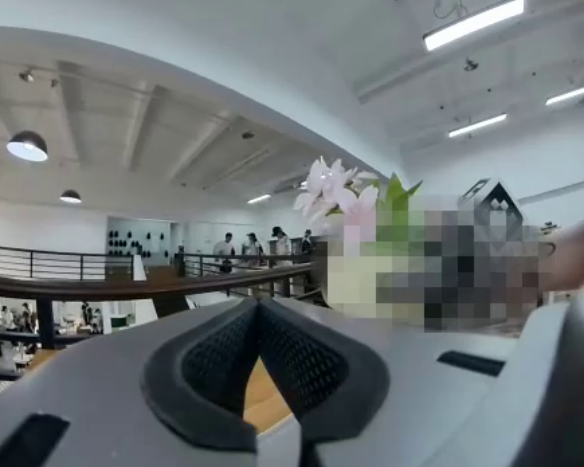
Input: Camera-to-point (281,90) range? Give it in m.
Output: The camera is 1.48 m from point (281,90).
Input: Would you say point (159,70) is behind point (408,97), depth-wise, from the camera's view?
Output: No.
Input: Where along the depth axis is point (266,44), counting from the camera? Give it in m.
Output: It's about 1.43 m away.
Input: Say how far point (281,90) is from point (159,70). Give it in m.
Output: Straight line: 1.03 m.
